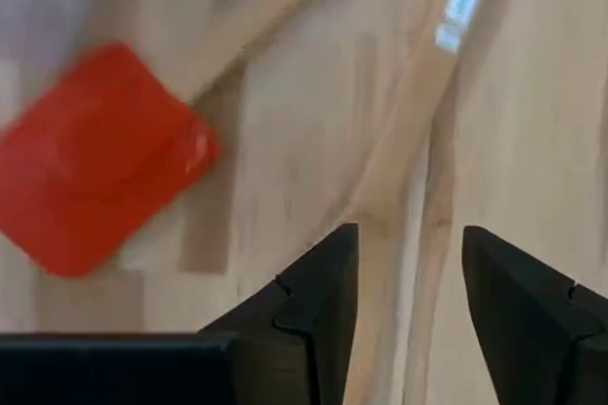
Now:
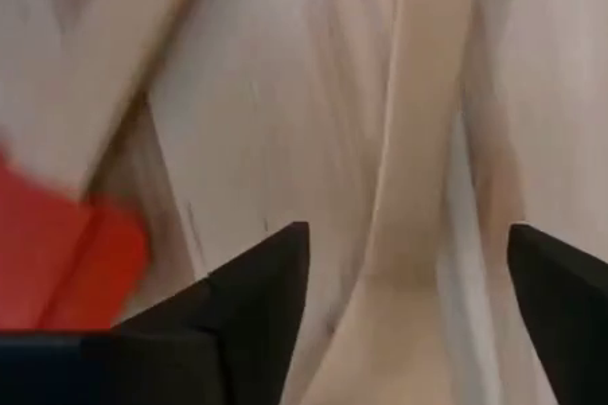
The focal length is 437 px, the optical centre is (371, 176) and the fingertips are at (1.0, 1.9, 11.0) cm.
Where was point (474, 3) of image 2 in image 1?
[454, 69]
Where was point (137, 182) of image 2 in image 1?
[222, 112]
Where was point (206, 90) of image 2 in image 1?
[280, 75]
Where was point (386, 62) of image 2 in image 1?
[394, 90]
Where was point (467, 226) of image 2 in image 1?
[417, 201]
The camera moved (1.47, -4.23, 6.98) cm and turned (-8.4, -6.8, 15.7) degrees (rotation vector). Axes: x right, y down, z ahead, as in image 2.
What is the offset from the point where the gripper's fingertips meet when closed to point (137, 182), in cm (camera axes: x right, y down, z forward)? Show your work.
In image 1: (222, 112)
Lens distortion: small
Without the rotation = (222, 112) rotated by (8.4, 6.8, -15.7) degrees = (254, 85)
Shift in x = 254 - 137 = 117 px
Pixels from centre = 254 - 371 = -117 px
Depth = (focal length × move right - pixels from centre × move ahead) / shift = (437 × 1.47 - (-117) × 6.98) / 117 = (642.39 - (-816.66)) / 117 = 1459.05 / 117 = 12.5 cm
Right of the camera = (x - centre x) × depth / focal length = (137 - 371) × 12.5 / 437 = -6.7 cm
Down from the camera = (y - centre y) × depth / focal length = (182 - 176) × 12.5 / 437 = 0.2 cm
From the fingertips = (right, down, depth) - fingertips = (-6.7, 0.2, 12.5) - (1.0, 1.9, 11.0) = (-7.7, -1.7, 1.5) cm
Would the fingertips close on that exact spot? no
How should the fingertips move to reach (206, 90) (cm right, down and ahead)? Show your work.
In image 1: (280, 75)
Lens distortion: small
Without the rotation = (280, 75) rotated by (8.4, 6.8, -15.7) degrees = (297, 31)
Shift in x = 297 - 206 = 91 px
Pixels from centre = 297 - 371 = -74 px
Depth = (focal length × move right - pixels from centre × move ahead) / shift = (437 × 1.47 - (-74) × 6.98) / 91 = (642.39 - (-516.52)) / 91 = 1158.91 / 91 = 12.7 cm
Right of the camera = (x - centre x) × depth / focal length = (206 - 371) × 12.7 / 437 = -4.8 cm
Down from the camera = (y - centre y) × depth / focal length = (90 - 176) × 12.7 / 437 = -2.5 cm
From the fingertips = (right, down, depth) - fingertips = (-4.8, -2.5, 12.7) - (1.0, 1.9, 11.0) = (-5.8, -4.4, 1.7) cm
Would the fingertips close on that exact spot? no
